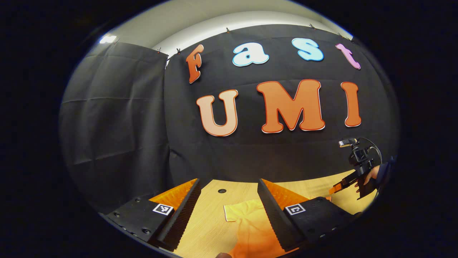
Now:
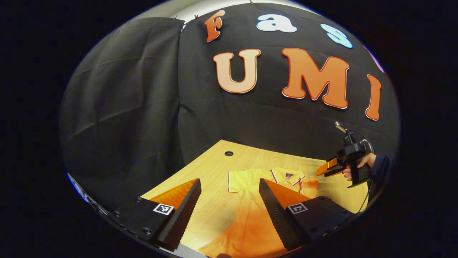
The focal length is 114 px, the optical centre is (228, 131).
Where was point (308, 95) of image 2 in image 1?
[285, 127]
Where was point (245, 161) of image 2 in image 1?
[238, 195]
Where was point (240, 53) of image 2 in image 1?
[220, 96]
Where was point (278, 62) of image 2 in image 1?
[255, 99]
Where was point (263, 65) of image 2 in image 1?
[242, 105]
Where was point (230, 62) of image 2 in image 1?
[212, 105]
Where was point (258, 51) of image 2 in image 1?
[236, 92]
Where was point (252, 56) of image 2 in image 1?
[231, 98]
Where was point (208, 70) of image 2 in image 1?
[193, 114]
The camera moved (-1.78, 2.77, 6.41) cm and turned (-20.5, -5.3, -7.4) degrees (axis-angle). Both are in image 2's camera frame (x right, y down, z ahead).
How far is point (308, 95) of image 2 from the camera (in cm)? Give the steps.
Same point in image 1: (285, 127)
Lens distortion: too large to triangulate
Depth by eye ≈ 45.7 cm
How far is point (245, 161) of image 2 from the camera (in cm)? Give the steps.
Same point in image 1: (238, 195)
Lens distortion: too large to triangulate
Depth by eye ≈ 64.5 cm
